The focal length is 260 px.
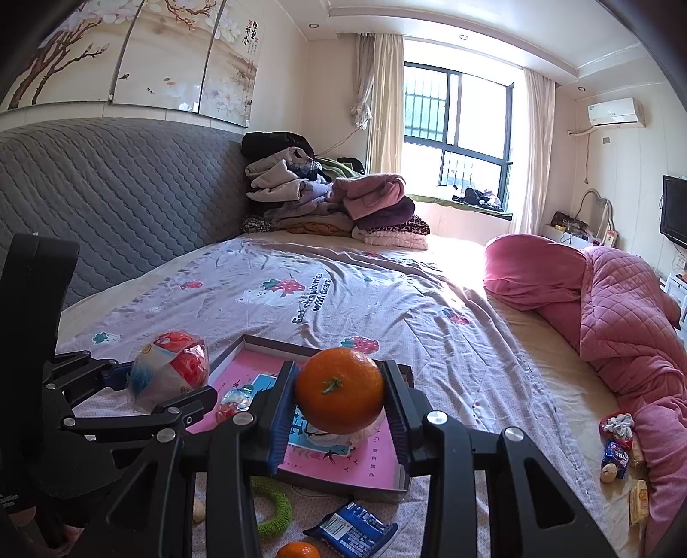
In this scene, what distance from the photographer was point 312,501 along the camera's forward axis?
0.22 metres

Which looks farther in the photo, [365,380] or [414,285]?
[414,285]

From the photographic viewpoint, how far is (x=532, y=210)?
215.2cm

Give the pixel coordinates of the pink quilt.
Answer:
[623, 326]

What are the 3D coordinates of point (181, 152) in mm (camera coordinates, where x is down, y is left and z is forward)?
(-623, 670, 828)

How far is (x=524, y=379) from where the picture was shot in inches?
15.06

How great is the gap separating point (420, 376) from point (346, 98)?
2868 mm

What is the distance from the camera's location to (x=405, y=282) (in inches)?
30.53

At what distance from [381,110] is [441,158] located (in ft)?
3.76

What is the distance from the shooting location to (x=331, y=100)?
2.21 metres

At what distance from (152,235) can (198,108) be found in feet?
2.83

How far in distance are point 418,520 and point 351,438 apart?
0.415 ft

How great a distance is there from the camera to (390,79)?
1939mm

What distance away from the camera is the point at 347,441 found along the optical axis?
263 millimetres

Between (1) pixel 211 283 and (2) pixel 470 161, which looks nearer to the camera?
(1) pixel 211 283

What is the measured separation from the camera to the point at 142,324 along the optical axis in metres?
0.46

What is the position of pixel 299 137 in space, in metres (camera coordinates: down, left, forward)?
(-0.955, 0.247, 1.326)

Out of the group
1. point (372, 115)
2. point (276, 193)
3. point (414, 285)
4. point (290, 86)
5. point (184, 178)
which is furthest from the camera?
point (372, 115)
